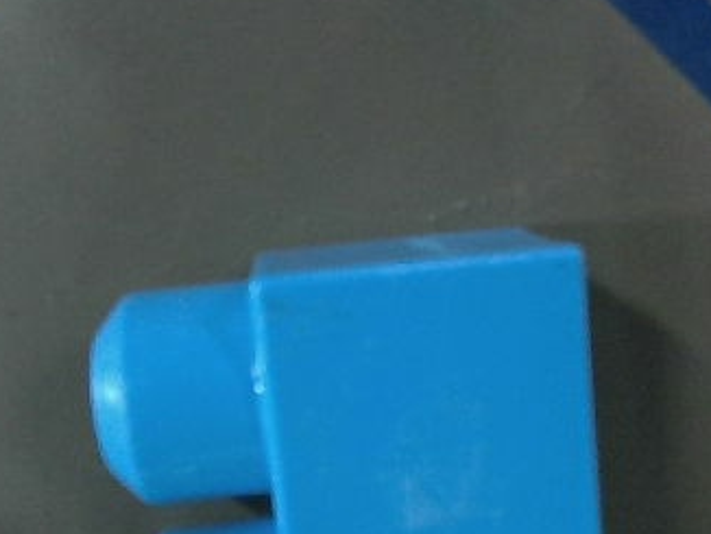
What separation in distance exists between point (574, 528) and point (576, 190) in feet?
0.161

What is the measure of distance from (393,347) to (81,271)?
0.163ft

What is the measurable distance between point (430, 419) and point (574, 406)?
0.016m

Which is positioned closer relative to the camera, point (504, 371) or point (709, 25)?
point (504, 371)

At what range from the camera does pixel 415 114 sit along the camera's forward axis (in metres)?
0.137

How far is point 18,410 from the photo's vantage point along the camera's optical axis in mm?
137

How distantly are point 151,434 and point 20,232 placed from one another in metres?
0.038

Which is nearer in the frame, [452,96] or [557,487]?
[557,487]

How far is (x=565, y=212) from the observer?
0.460ft

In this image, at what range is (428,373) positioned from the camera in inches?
4.31

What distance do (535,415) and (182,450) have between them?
4.0 centimetres

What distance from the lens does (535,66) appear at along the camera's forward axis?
0.137 metres

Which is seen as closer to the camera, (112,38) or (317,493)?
(317,493)

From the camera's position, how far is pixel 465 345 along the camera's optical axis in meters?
0.109

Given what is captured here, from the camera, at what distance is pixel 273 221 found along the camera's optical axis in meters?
0.137

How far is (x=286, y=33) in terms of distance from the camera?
5.29 inches

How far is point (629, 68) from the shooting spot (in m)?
0.139

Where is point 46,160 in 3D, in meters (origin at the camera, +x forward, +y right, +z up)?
(0.134, -0.041, 0.014)

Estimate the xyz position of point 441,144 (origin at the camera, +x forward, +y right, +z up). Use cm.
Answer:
(13.8, 1.2, 1.6)

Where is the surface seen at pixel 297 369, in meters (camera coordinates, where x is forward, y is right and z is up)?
(0.109, -0.006, -0.011)
